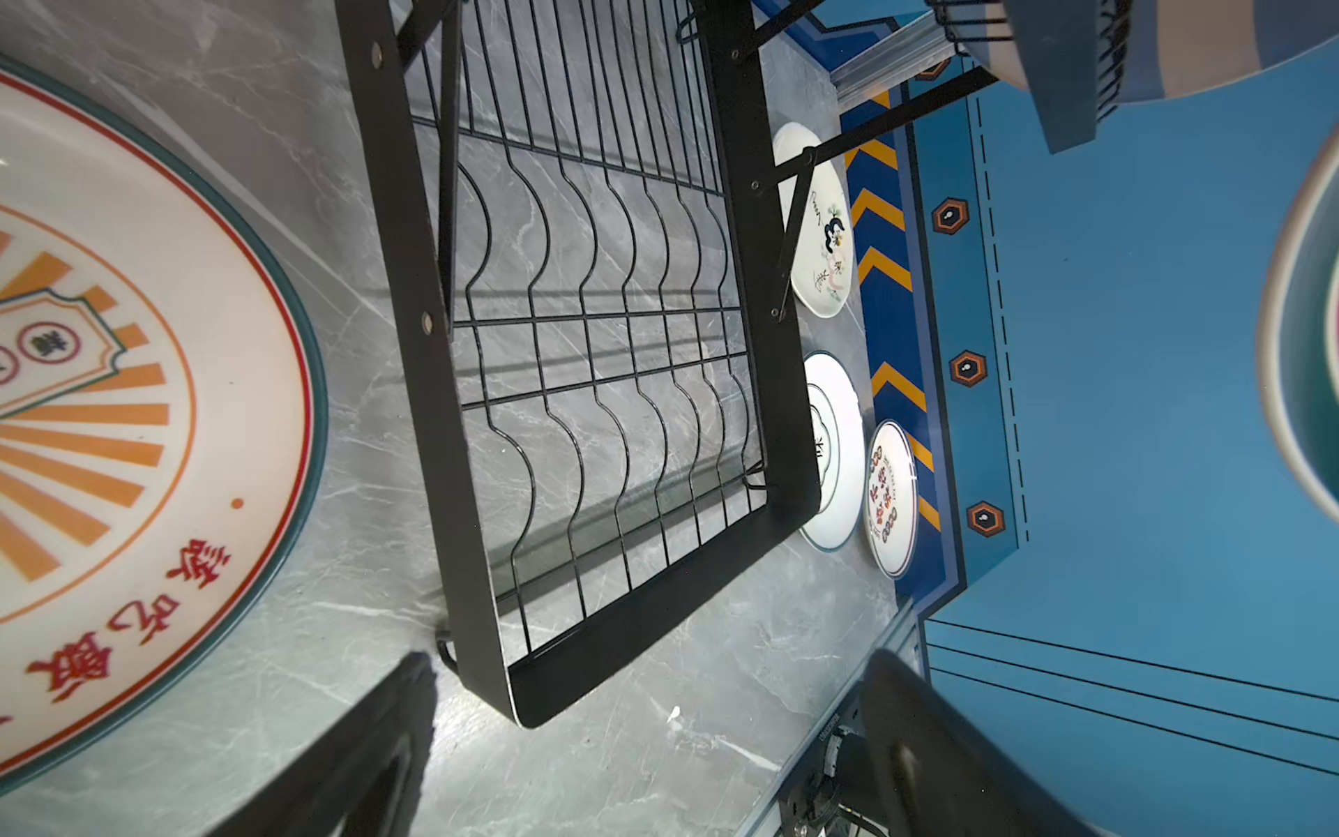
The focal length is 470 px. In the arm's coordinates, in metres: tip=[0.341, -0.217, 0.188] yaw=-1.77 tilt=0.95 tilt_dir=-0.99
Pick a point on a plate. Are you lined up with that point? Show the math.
Plate: at (164, 388)
Going straight down, the gripper lands at: (377, 570)
Error right in the image ≈ -0.075 m
Error up in the image ≈ 0.069 m
Image right, in the arm's axes = (cos(yaw), sin(yaw)) = (cos(-1.77), sin(-1.77)) = (-0.198, -0.980)
Image up, in the arm's axes = (-sin(yaw), cos(yaw)) = (0.980, -0.198)
Move = error right * image right + error up * image up = -0.075 * (-0.198, -0.980) + 0.069 * (0.980, -0.198) = (0.082, 0.060) m
Goal = tip + move = (0.341, -0.217) + (0.082, 0.060) = (0.423, -0.157) m
Distance to move = sqrt(0.082^2 + 0.060^2) = 0.102 m
Lined up (within 0.02 m)? 0.102 >= 0.02, so no
